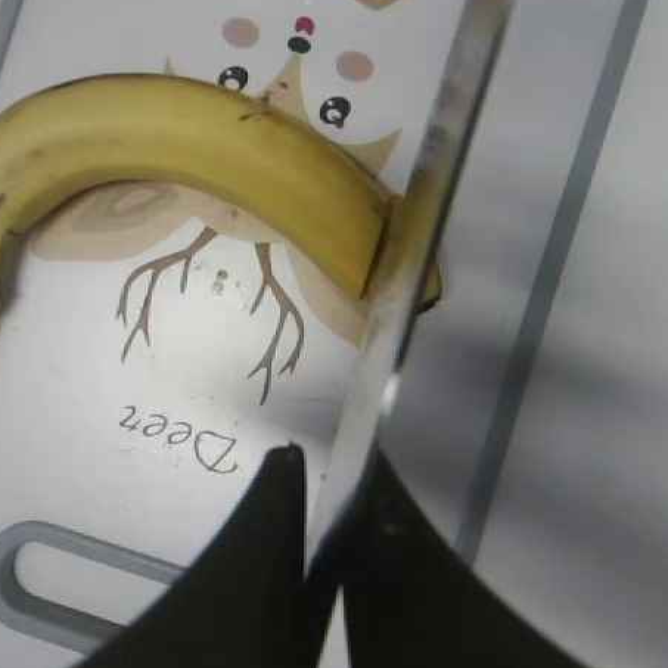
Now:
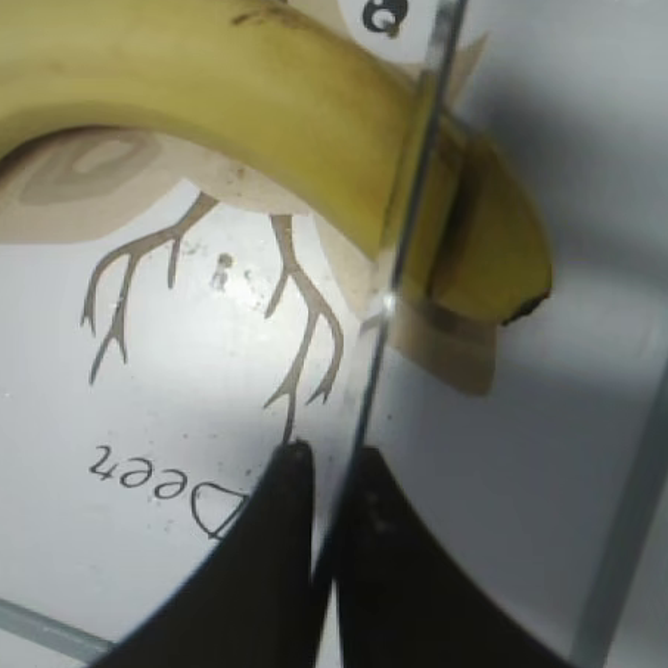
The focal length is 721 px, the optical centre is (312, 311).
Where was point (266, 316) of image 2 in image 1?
[250, 313]
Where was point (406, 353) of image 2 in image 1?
[345, 337]
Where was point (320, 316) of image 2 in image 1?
[289, 313]
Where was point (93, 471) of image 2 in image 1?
[122, 424]
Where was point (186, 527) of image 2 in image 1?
[190, 463]
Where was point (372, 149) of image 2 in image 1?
[327, 202]
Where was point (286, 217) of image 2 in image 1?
[266, 245]
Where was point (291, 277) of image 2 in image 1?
[269, 286]
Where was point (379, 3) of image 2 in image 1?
[331, 105]
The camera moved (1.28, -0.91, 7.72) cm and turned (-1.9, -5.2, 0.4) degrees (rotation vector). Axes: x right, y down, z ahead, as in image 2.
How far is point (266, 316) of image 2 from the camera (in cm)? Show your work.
In image 1: (250, 313)
Lens distortion: small
Without the rotation = (250, 313) rotated by (1.9, 5.2, -0.4) degrees = (316, 289)
Disparity in x = 316 − 266 = 50 px
Pixels from centre = 316 − 312 = 4 px
Depth = (focal length × move right − pixels from centre × move ahead) ÷ disparity = (721 × 1.28 − 4 × 7.72) ÷ 50 = (922.88 − 30.88) ÷ 50 = 892 ÷ 50 = 17.8 cm
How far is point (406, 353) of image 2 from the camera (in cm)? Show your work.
In image 1: (345, 337)
Lens distortion: small
Without the rotation = (345, 337) rotated by (1.9, 5.2, -0.4) degrees = (411, 313)
Disparity in y = 313 − 353 = -40 px
Pixels from centre = 313 − 311 = 2 px
Depth = (focal length × move down − pixels from centre × move ahead) ÷ disparity = (721 × (-0.91) − 2 × 7.72) ÷ (-40) = (-656.11 − 15.44) ÷ (-40) = -671.55 ÷ (-40) = 16.8 cm
